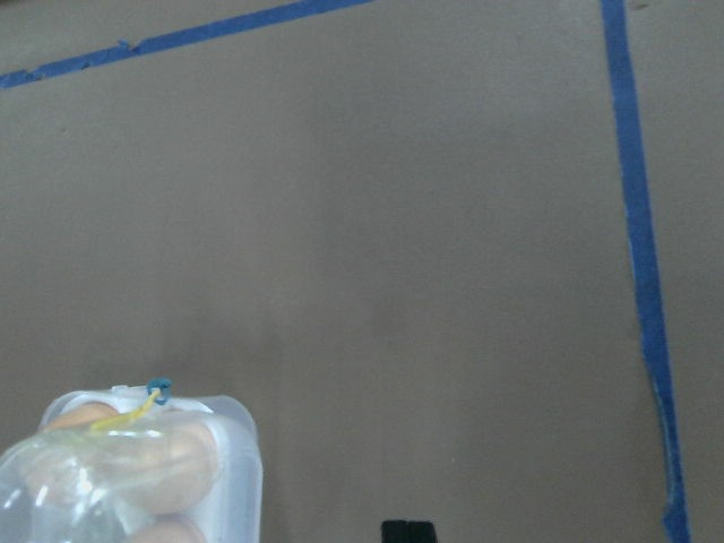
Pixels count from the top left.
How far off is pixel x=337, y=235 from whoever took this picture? Approximately 10.5 inches.
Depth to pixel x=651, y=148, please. Approximately 9.1 inches.
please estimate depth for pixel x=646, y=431 Approximately 8.6 inches.
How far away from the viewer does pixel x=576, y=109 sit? Approximately 9.5 inches.
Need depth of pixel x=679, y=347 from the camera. Approximately 8.7 inches.
